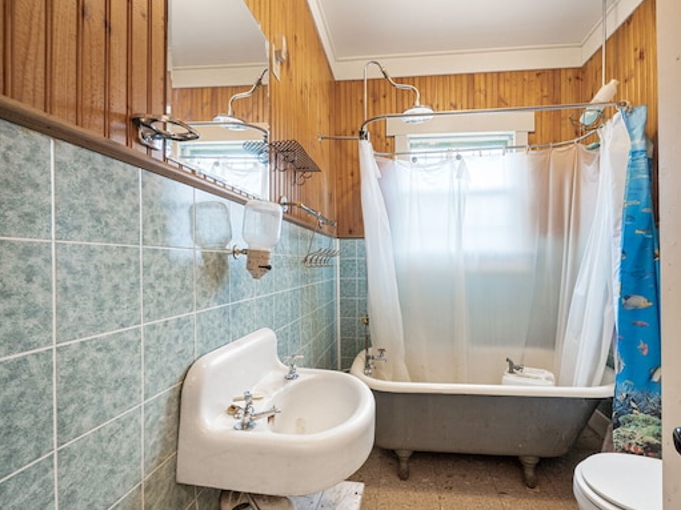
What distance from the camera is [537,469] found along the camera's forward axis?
5.77 ft

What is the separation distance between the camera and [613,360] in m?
1.84

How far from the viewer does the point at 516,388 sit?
5.23 feet

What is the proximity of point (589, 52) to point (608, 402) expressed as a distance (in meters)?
2.48

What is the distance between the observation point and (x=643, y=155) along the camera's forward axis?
1.63 m

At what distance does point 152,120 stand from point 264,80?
2.45 feet

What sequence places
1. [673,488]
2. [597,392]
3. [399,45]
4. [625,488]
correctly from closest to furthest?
1. [673,488]
2. [625,488]
3. [597,392]
4. [399,45]

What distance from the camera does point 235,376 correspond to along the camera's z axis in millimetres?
1014

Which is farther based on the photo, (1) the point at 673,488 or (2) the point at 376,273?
(2) the point at 376,273

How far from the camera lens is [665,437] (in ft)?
2.85

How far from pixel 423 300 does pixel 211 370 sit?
1535 millimetres

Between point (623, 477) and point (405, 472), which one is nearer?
point (623, 477)

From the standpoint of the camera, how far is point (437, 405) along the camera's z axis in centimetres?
169

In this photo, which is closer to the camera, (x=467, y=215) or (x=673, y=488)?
(x=673, y=488)

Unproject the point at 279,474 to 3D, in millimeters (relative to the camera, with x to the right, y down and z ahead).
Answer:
(-138, 511, 762)

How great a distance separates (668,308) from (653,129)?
1413mm

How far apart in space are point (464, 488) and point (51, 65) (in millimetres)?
2191

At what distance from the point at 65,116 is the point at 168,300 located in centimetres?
41

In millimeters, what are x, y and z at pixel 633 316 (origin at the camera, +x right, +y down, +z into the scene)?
(1543, 323, 1590)

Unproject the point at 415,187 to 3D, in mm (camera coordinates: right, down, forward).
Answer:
(509, -450, 2176)

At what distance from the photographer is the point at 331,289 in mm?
2465

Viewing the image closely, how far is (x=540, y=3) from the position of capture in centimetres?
205

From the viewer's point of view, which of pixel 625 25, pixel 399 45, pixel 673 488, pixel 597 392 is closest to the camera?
pixel 673 488
